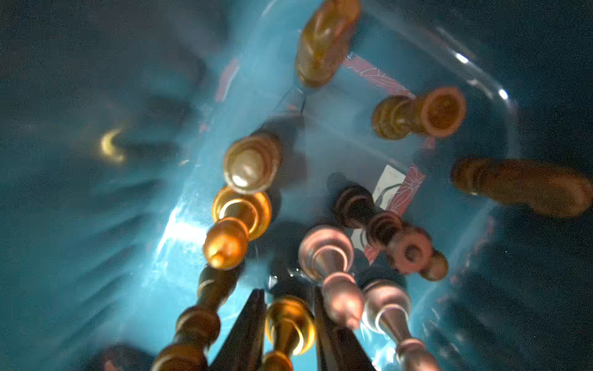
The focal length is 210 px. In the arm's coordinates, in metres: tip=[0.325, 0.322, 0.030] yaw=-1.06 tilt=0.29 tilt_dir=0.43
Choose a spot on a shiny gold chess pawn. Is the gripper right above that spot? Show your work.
Shiny gold chess pawn: pixel (289, 324)
Going straight down, the gripper lands at: (290, 281)
Gap right in the image ~ -0.001 m
Gap up in the image ~ -0.010 m
Image right, in the arm's axes = (cos(yaw), sin(yaw)) = (cos(-1.06), sin(-1.06)) = (0.489, -0.872)
Image up, in the arm's axes = (-sin(yaw), cos(yaw)) = (0.872, 0.489)
Move = gap right * image right + gap up * image up = -0.001 * (0.489, -0.872) + (-0.010) * (0.872, 0.489) = (-0.009, -0.004) m
Target = tip + move = (0.325, 0.322) + (-0.009, -0.004) = (0.316, 0.318) m
Length of the move = sqrt((-0.009)**2 + (-0.004)**2) = 0.010 m
Lined up (within 0.02 m)? 0.010 < 0.02, so yes
